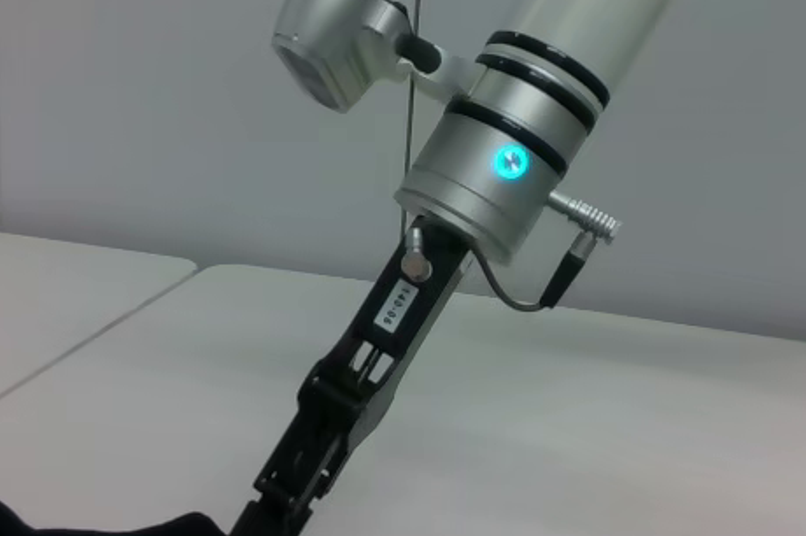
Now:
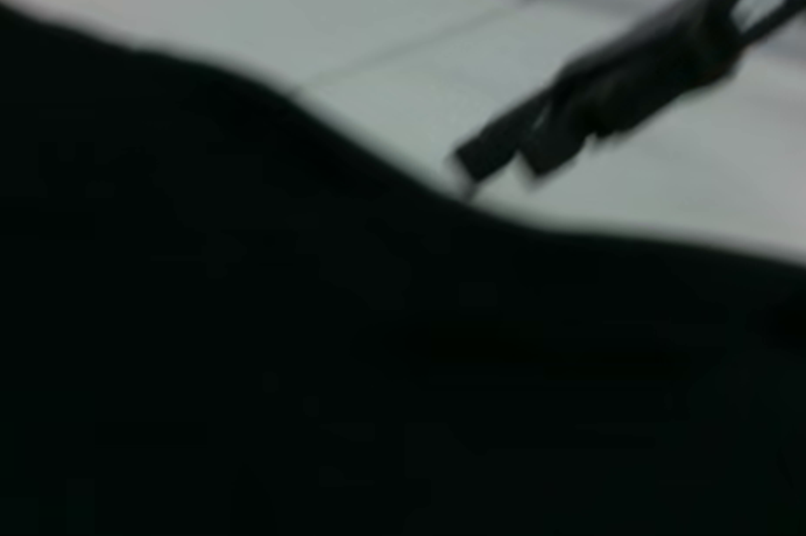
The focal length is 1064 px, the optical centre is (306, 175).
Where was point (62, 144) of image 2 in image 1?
out of view
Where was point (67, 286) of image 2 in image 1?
out of view
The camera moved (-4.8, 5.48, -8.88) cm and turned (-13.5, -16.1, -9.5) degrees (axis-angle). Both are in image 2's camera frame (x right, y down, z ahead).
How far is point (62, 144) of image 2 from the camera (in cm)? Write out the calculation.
In image 1: out of view, so can't triangulate
Estimated depth ~ 54.5 cm
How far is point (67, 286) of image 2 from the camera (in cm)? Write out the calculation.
In image 1: out of view, so can't triangulate
Estimated depth ~ 42.9 cm
